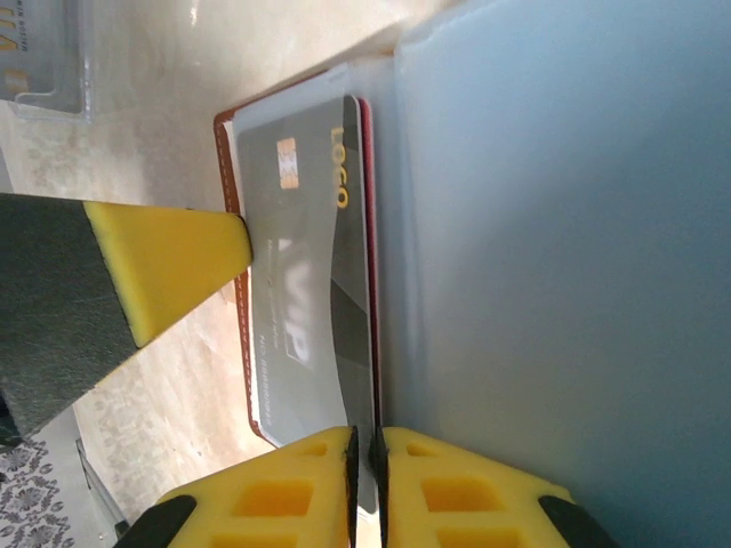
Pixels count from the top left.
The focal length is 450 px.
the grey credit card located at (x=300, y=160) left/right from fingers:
15 mm left.
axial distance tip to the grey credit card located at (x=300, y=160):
31 mm.
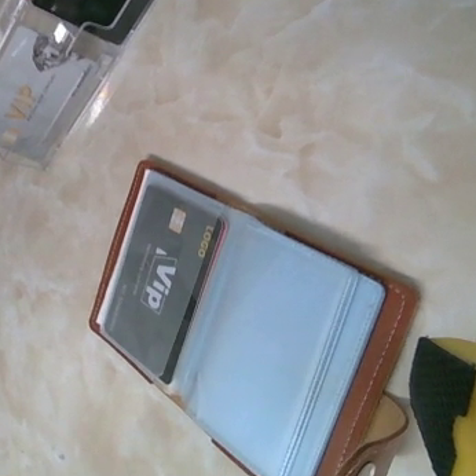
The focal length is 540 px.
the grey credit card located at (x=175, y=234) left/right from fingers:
5 mm right.
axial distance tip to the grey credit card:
157 mm.
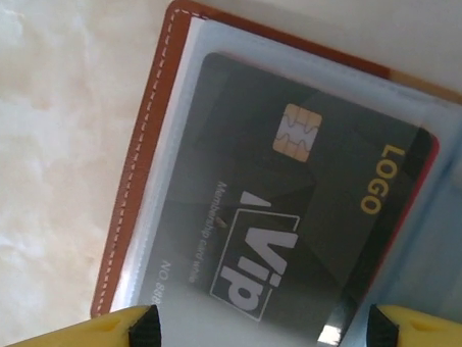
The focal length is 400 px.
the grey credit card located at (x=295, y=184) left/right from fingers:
7 mm right.
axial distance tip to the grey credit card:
11 mm.
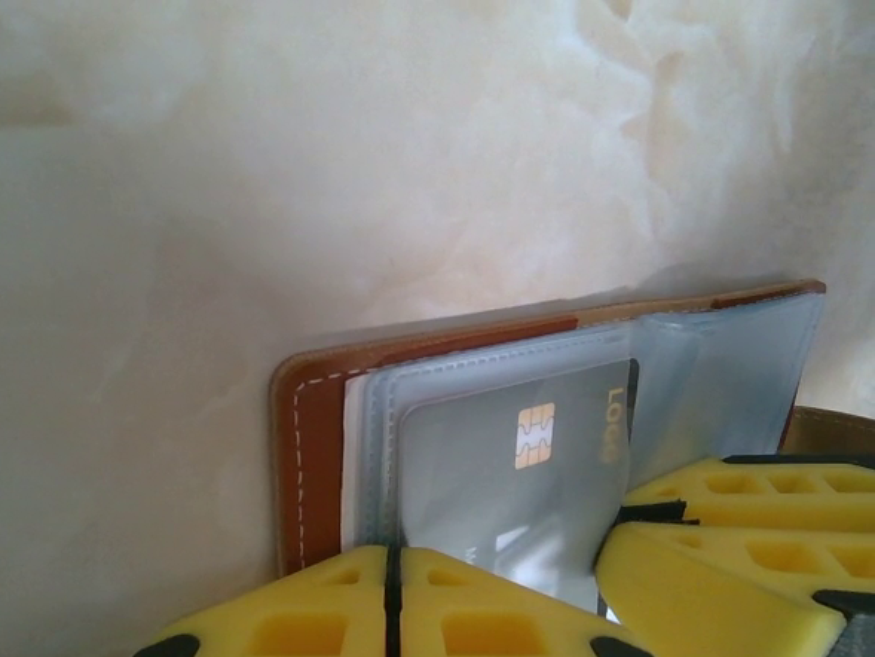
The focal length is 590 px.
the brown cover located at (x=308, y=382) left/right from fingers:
12 mm left.
